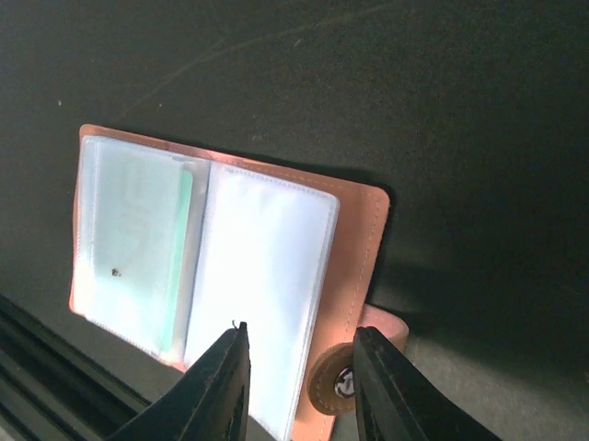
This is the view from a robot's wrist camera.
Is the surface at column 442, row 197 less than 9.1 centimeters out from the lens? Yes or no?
No
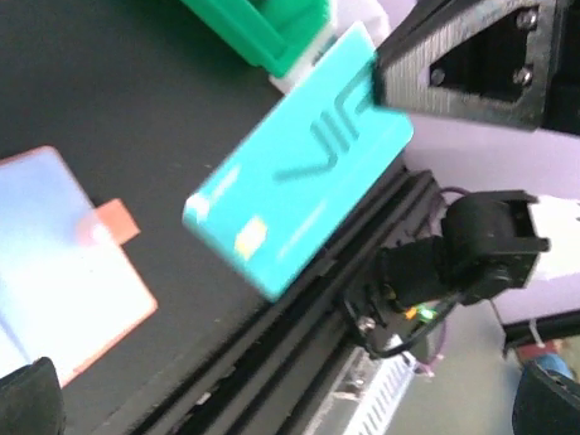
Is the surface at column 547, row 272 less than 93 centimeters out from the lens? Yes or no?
Yes
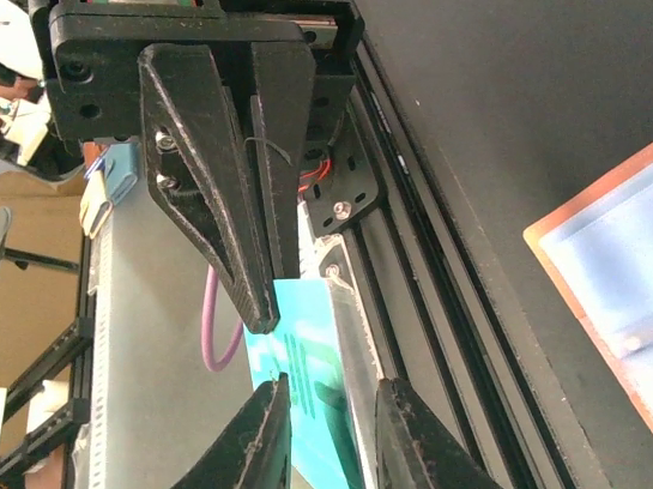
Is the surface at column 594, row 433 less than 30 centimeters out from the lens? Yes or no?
Yes
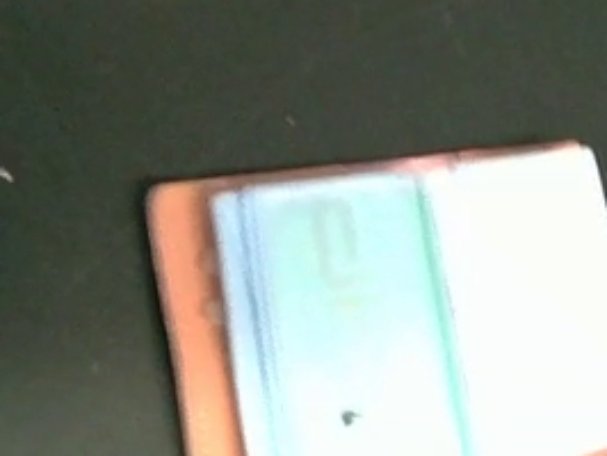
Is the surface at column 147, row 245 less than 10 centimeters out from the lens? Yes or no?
No
